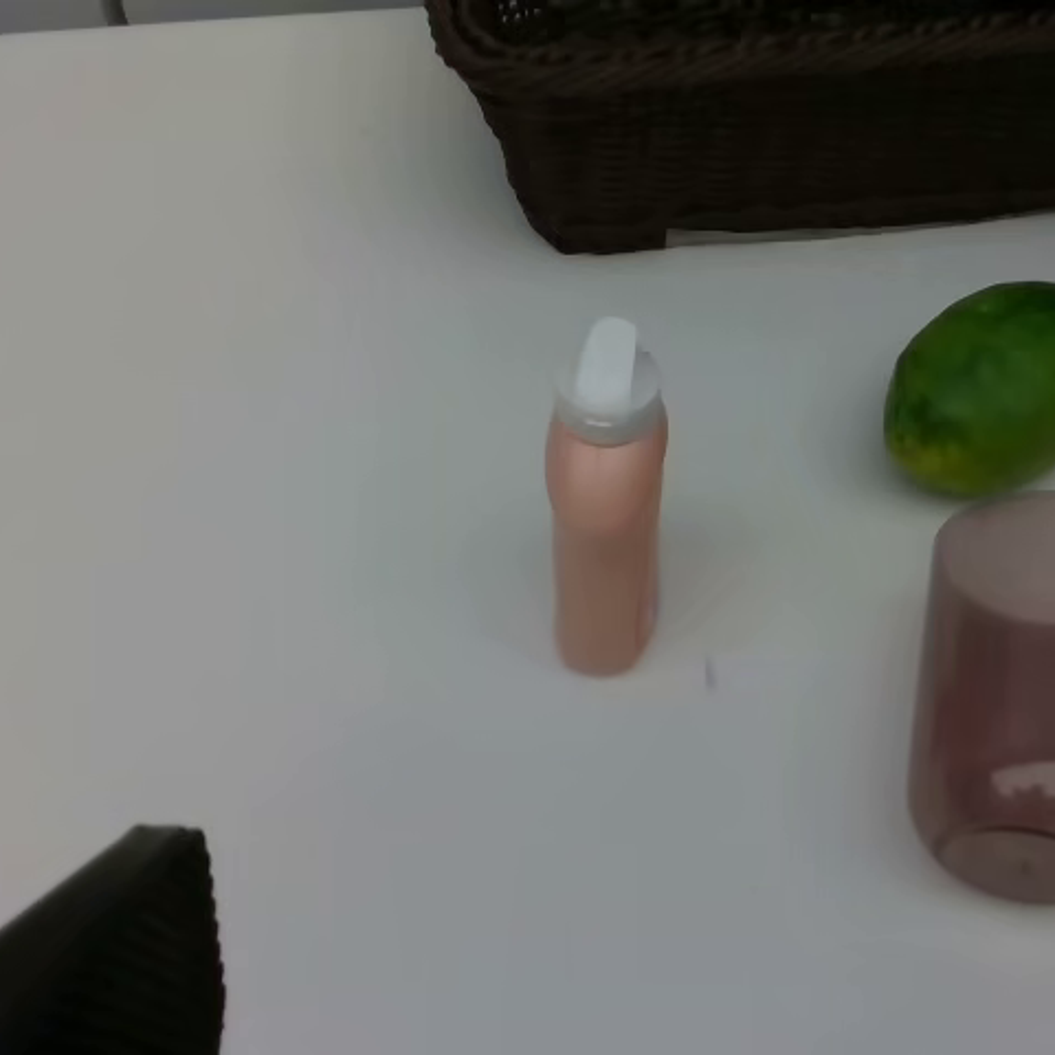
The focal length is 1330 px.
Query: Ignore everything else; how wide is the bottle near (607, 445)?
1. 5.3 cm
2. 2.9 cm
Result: 2. 2.9 cm
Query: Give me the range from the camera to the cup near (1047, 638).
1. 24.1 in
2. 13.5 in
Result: 2. 13.5 in
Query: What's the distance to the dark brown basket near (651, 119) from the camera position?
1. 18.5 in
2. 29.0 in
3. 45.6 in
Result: 1. 18.5 in
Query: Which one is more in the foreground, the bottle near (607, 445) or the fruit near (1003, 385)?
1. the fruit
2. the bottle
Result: 2. the bottle
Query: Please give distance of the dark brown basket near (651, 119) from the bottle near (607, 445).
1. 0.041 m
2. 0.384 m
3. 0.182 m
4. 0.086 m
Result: 3. 0.182 m
